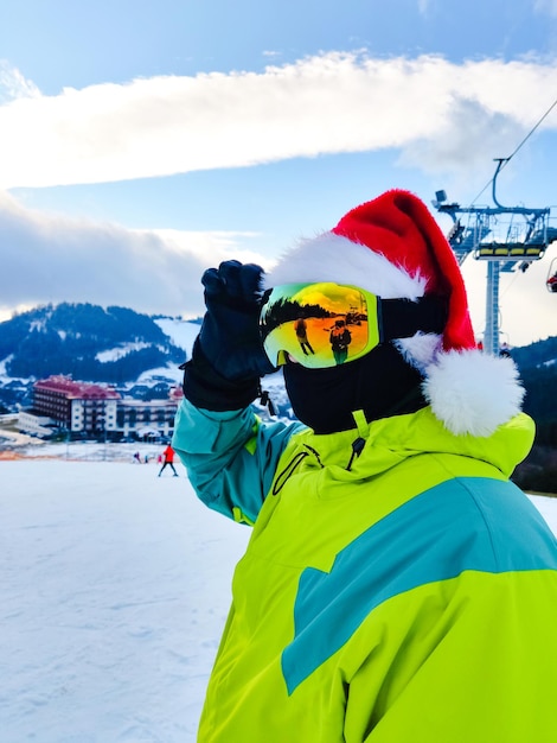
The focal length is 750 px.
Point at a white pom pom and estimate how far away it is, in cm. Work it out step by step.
Pixel: (473, 391)
Opposite edges: (423, 382), (522, 400)
Size in the image = √((522 - 423)² + (400 - 382)²) = 101 px
Actual size ≈ 11.7 cm
Distance from the camera = focal length · actual size / size in the image = 750 · 11.7 / 101 = 86.9 cm
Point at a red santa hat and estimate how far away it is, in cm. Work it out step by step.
Pixel: (413, 273)
Opposite edges: (344, 216), (505, 420)
Size in the image = √((505 - 344)² + (420 - 216)²) = 260 px
Actual size ≈ 34.1 cm
Distance from the camera = focal length · actual size / size in the image = 750 · 34.1 / 260 = 98.4 cm
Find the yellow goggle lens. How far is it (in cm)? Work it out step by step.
Pixel: (319, 324)
Opposite edges: (260, 325), (377, 323)
Size in the image = √((377 - 260)² + (325 - 323)²) = 117 px
Actual size ≈ 15.2 cm
Distance from the camera = focal length · actual size / size in the image = 750 · 15.2 / 117 = 97.4 cm
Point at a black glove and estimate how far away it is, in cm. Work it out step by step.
Pixel: (228, 341)
Opposite edges: (219, 410), (237, 261)
Size in the image = √((237 - 219)² + (410 - 261)²) = 150 px
Actual size ≈ 24.7 cm
Distance from the camera = focal length · actual size / size in the image = 750 · 24.7 / 150 = 123.5 cm
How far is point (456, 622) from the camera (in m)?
0.71
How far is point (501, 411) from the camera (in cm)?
86.6
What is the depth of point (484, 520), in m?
0.76
